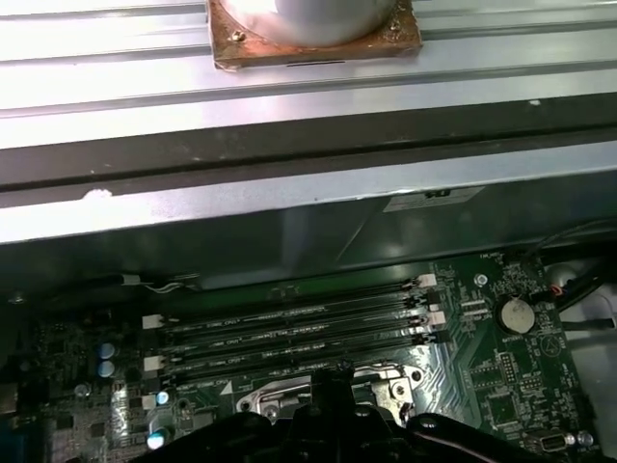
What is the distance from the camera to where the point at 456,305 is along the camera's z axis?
22.8cm

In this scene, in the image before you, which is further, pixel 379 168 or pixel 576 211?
pixel 576 211

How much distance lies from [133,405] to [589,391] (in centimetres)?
26.8

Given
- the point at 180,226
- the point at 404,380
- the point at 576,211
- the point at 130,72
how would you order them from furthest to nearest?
the point at 130,72
the point at 404,380
the point at 576,211
the point at 180,226

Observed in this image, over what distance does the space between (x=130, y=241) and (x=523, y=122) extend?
11.9 cm

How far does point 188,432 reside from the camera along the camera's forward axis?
196 millimetres

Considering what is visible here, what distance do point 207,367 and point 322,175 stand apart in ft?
0.534

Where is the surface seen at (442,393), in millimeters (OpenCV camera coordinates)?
(76, 88, 213)

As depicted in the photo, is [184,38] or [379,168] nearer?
[379,168]

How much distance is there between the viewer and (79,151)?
0.240 feet

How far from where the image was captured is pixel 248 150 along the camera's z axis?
7.6cm

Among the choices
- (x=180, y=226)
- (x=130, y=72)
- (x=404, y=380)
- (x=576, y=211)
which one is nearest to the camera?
(x=180, y=226)

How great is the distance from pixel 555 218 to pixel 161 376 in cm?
21.0

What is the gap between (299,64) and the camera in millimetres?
286

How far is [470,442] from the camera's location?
0.100 metres

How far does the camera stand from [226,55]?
274mm

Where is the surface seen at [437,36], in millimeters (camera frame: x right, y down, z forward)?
(104, -160, 302)

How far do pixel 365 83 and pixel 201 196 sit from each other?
248mm

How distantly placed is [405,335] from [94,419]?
17.1cm

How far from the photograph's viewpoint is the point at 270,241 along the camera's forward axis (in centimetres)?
14.9

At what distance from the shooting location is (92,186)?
0.073 metres

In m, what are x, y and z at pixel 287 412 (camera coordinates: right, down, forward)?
(-0.010, 0.090, 0.195)

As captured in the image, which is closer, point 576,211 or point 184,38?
point 576,211
